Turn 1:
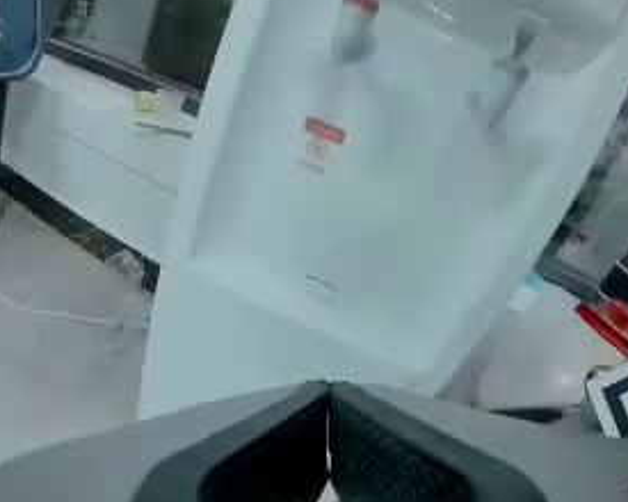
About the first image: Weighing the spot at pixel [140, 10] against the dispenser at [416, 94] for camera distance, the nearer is the dispenser at [416, 94].
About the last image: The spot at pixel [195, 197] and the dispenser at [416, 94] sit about 204 mm from each other.
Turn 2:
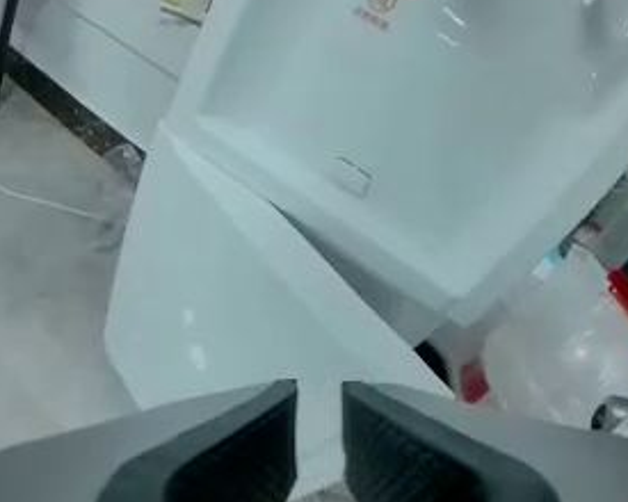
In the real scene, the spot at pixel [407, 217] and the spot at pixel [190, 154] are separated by 180 mm, point to point.
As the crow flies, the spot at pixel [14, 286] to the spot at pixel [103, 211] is 241 mm.
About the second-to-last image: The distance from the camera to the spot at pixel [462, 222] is 272 mm.
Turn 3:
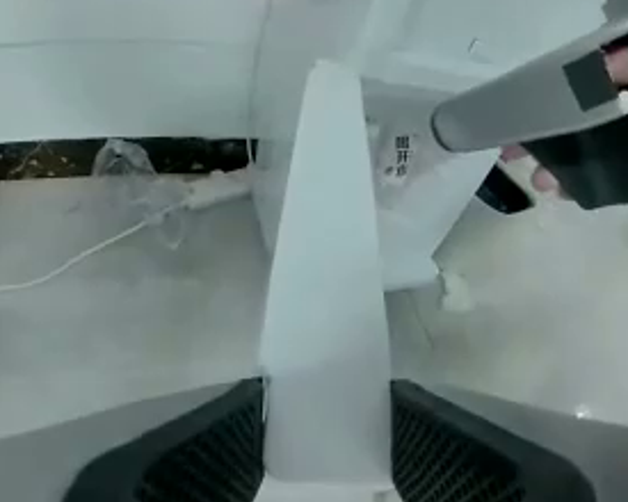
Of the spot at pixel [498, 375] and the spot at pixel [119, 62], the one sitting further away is the spot at pixel [498, 375].
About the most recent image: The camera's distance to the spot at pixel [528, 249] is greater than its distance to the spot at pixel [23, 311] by 318 mm.
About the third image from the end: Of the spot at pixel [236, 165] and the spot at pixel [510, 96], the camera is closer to the spot at pixel [510, 96].
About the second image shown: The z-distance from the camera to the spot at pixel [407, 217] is 263 mm.
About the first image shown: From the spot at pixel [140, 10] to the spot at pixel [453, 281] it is 1317 mm.
